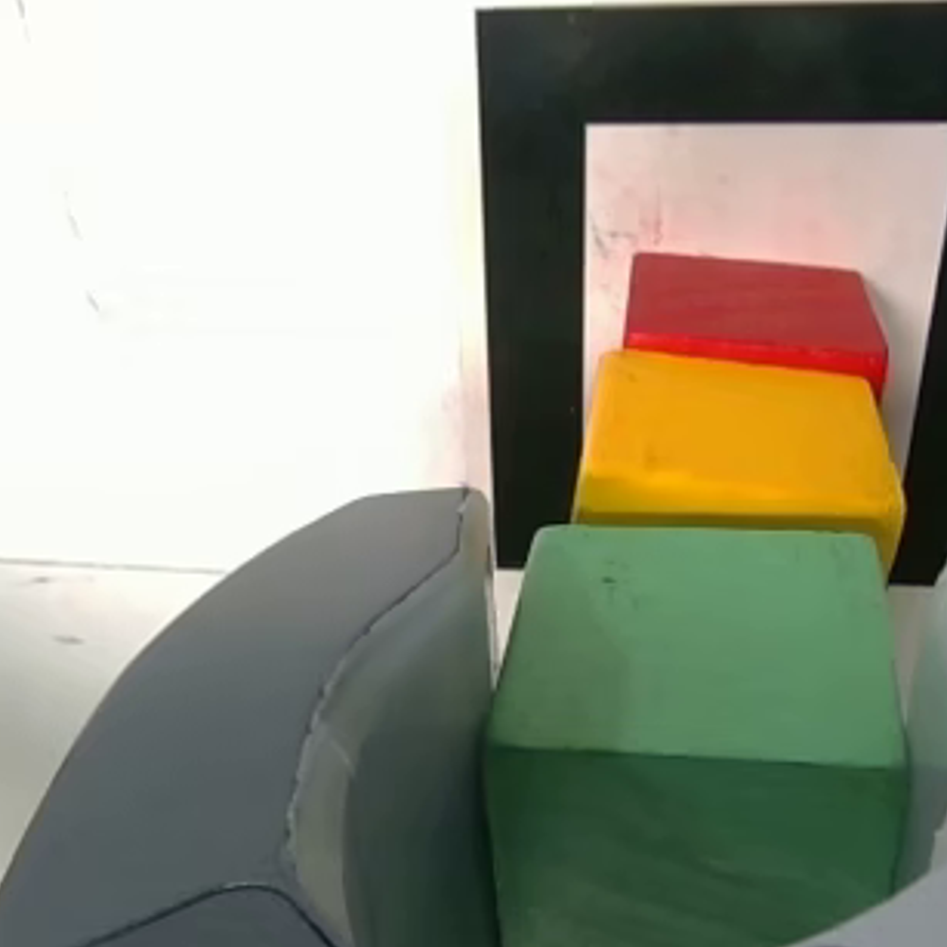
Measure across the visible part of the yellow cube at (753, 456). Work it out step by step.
Real span ≈ 4.0 cm
Edge pixels: (586, 431), (894, 477)
Span in pixels = √((894 - 586)² + (477 - 431)²) = 311 px
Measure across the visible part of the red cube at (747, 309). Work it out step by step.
Real span ≈ 4.1 cm
Edge pixels: (631, 287), (883, 336)
Span in pixels = √((883 - 631)² + (336 - 287)²) = 257 px
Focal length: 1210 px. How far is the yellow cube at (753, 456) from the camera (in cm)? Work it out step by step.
Depth = focal length × real span / span in pixels = 1210 × 4.0 / 311 = 15.6 cm
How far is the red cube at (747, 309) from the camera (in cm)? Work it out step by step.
Depth = focal length × real span / span in pixels = 1210 × 4.1 / 257 = 19.3 cm
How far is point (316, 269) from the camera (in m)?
0.224
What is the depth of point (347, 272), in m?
0.223
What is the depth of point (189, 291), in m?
0.229
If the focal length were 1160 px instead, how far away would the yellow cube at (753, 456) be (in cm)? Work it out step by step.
Depth = focal length × real span / span in pixels = 1160 × 4.0 / 311 = 14.9 cm
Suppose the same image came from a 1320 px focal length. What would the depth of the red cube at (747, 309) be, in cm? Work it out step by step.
Depth = focal length × real span / span in pixels = 1320 × 4.1 / 257 = 21.1 cm
